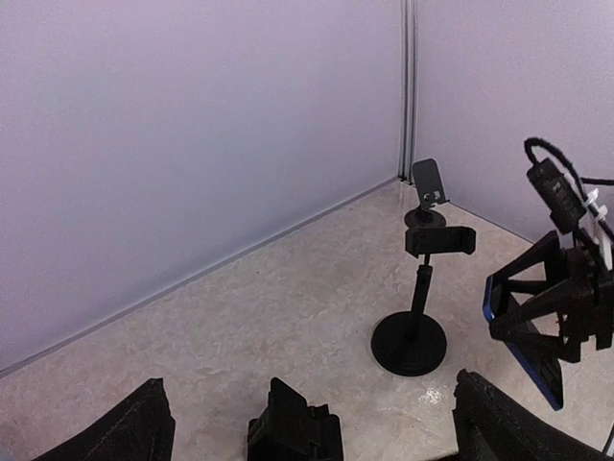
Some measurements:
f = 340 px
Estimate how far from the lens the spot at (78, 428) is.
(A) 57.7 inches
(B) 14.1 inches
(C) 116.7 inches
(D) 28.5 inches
B
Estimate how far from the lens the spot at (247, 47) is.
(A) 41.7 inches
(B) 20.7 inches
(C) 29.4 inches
B
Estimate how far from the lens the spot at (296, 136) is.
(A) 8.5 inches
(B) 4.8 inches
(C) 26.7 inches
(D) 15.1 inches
C
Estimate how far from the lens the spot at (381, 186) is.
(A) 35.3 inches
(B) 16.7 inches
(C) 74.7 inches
A
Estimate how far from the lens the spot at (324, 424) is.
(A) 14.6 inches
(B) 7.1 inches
A
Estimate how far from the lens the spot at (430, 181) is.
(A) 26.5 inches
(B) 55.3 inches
A
